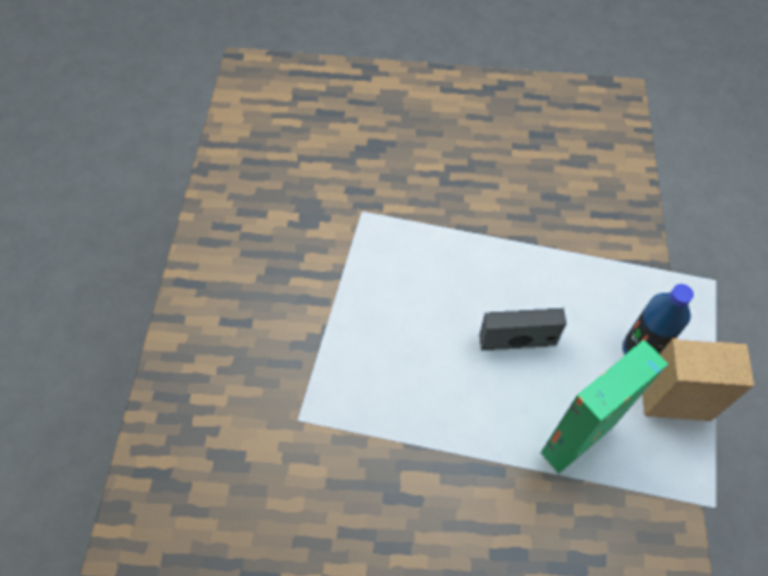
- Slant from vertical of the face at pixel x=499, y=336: 1°
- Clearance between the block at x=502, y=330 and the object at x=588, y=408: 11 centimeters
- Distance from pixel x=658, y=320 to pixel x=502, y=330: 22 centimeters
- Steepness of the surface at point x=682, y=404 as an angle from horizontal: 90°
